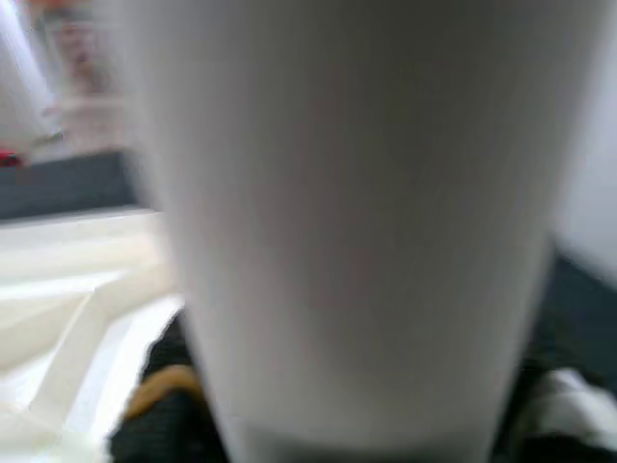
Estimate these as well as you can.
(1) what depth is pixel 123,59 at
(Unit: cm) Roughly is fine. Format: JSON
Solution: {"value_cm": 4}
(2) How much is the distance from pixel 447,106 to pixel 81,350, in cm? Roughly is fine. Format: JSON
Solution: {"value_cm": 30}
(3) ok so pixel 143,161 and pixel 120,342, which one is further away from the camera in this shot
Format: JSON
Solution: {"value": "pixel 120,342"}
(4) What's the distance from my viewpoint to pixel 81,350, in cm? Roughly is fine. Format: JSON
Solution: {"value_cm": 26}
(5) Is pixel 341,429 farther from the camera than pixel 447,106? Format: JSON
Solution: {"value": true}
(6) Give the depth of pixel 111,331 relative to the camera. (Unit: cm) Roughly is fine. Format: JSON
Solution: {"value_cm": 29}
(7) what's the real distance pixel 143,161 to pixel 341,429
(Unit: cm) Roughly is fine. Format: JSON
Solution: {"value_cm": 5}
